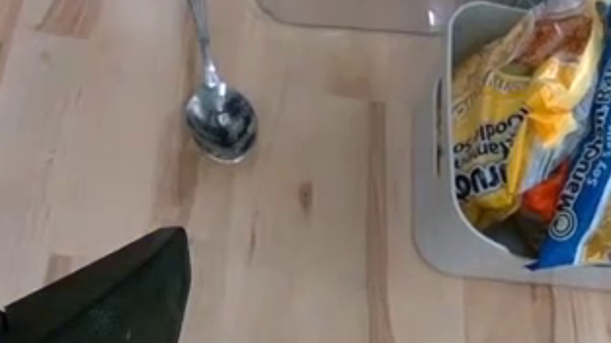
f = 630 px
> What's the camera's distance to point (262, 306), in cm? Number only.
33.7
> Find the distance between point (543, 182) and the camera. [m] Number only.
0.296
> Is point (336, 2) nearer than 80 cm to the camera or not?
Yes.
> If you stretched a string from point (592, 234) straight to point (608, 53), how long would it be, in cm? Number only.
8.7
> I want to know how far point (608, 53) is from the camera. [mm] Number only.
289
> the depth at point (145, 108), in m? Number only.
0.370
